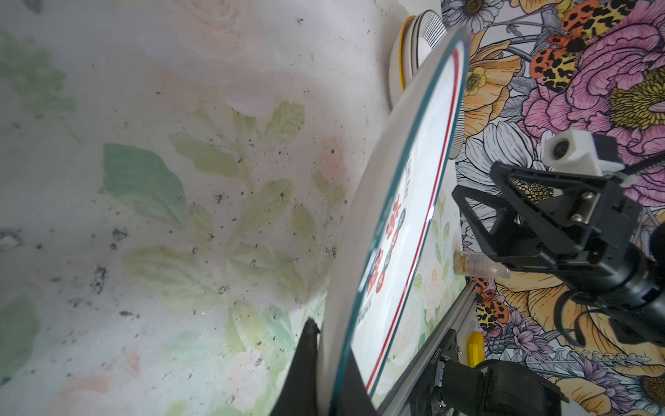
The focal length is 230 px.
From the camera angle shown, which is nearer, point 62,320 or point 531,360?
point 62,320

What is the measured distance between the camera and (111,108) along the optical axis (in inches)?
4.87

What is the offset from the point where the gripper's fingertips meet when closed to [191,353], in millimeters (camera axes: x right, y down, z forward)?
(-81, 37, 50)

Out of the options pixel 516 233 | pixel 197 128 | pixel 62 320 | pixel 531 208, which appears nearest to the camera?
pixel 62 320

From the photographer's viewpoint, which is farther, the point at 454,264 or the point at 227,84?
the point at 454,264

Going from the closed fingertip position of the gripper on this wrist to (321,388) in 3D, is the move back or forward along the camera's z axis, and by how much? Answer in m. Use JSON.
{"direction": "back", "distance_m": 0.034}

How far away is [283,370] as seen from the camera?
190mm

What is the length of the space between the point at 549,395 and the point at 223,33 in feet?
1.739

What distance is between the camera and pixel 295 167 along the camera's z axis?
0.210 meters

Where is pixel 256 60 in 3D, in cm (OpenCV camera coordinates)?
(-5.5, -10.5, 18.8)

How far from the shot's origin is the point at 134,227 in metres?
0.128

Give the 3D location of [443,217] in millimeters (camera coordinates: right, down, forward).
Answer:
(250, 34, 488)

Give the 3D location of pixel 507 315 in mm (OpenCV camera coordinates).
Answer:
(466, 274, 593)

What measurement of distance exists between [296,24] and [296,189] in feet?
0.482

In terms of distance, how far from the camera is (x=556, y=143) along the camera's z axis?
0.252m

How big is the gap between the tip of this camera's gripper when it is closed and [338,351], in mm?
35

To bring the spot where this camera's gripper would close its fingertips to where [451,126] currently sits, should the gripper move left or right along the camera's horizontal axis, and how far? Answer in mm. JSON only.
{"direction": "right", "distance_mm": 70}

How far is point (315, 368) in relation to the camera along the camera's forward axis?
0.224 ft

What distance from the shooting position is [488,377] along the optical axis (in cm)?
33.4

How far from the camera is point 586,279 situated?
20.1cm

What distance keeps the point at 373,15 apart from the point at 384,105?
0.119 metres

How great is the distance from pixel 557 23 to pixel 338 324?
28.91 inches

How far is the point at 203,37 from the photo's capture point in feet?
0.524

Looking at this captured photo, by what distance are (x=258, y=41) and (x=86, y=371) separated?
222 mm

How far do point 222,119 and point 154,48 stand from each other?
1.98 inches

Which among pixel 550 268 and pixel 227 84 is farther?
pixel 550 268

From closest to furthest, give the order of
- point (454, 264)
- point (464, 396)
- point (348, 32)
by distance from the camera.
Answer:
point (348, 32) < point (464, 396) < point (454, 264)
